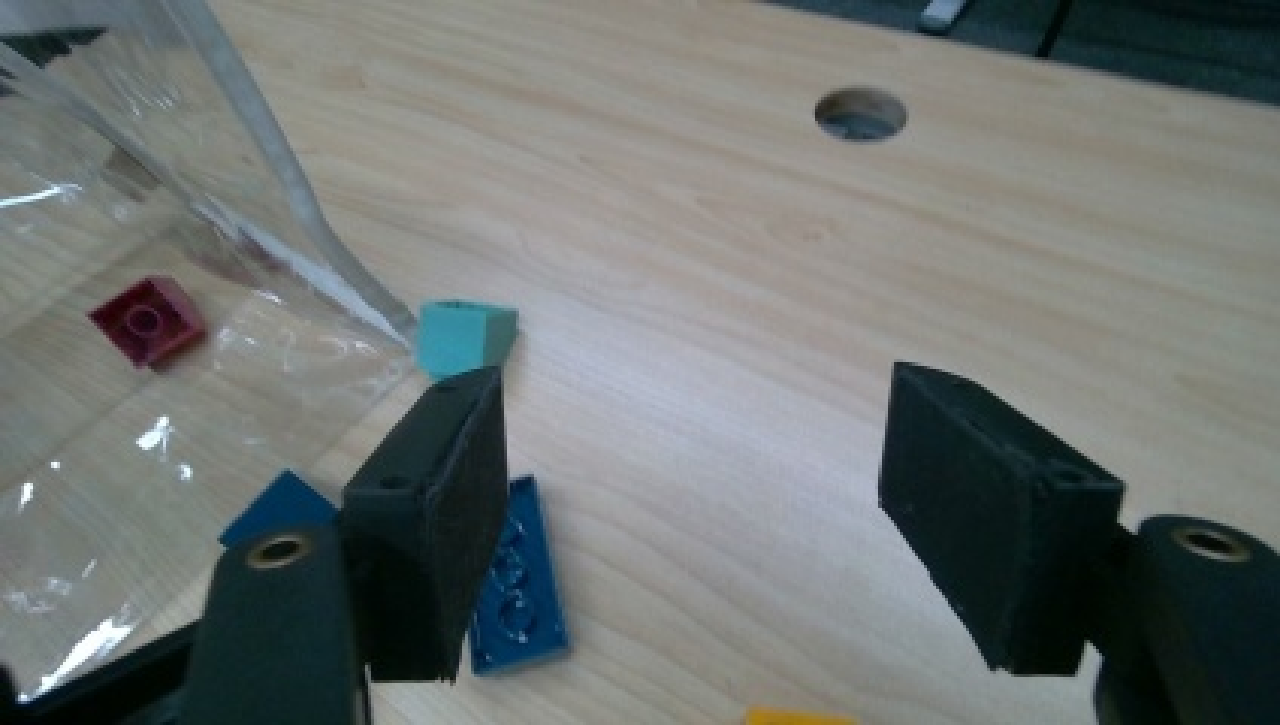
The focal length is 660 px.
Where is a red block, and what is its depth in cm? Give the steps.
Position in the image: (149, 321)
Edge pixels: (128, 288), (170, 354)
Size in pixels = sqrt((170 - 128)**2 + (354 - 288)**2) = 78 px
True size ~ 3.4 cm
Distance = focal length * true size / size in pixels = 660 * 3.4 / 78 = 28.8 cm
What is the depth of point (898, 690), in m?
0.207
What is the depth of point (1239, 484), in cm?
23.2
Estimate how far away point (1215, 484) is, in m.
0.233
